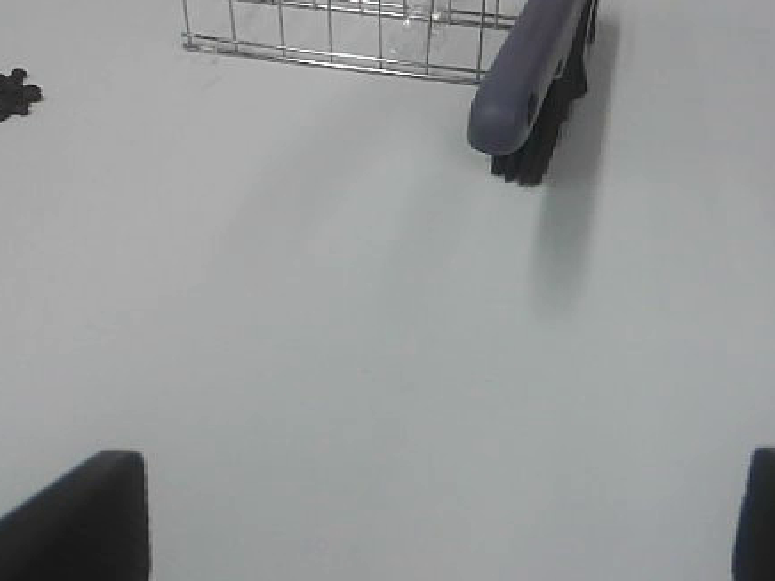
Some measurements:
wrist frame vert delta from the gripper axis to the brush handle at (539, 43) = 0.028 m up
the brush handle at (539, 43) left/right from fingers = 0.051 m to the right
the brush handle at (539, 43) distance along gripper axis = 0.320 m
